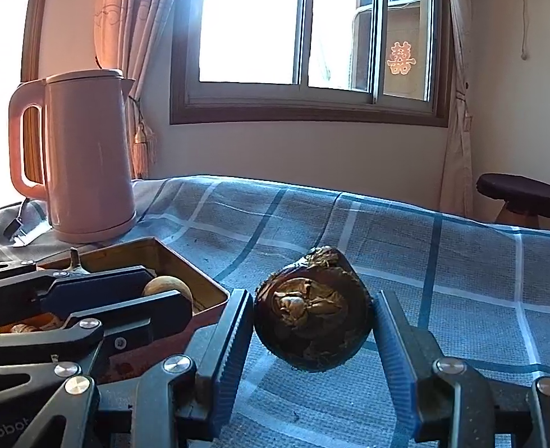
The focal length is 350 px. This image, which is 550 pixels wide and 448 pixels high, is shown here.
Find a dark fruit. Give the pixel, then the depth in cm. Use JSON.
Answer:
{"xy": [314, 308], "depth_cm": 10.9}

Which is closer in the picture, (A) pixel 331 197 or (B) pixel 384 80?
(A) pixel 331 197

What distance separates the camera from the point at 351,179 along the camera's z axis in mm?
1746

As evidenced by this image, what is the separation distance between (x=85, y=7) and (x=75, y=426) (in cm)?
123.1

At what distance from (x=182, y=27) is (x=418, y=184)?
1.705 metres

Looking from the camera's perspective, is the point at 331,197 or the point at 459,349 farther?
the point at 331,197

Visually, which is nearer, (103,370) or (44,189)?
(103,370)

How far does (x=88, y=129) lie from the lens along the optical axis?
0.396 m

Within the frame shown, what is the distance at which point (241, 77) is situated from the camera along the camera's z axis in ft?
4.445

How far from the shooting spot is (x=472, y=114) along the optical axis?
84.26 inches

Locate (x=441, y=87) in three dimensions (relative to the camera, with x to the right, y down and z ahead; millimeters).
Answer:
(1096, -910, 1975)

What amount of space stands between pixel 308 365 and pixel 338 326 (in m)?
0.018

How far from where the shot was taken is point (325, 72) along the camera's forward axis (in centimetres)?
158.3

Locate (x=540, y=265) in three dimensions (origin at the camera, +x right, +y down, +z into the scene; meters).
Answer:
(0.294, 0.051, 0.300)

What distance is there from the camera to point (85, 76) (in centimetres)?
36.4

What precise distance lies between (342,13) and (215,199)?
1532mm

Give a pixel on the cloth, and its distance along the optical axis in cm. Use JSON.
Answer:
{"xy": [475, 300], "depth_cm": 30.2}

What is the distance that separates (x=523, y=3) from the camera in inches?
61.40

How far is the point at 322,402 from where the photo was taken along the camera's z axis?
205mm
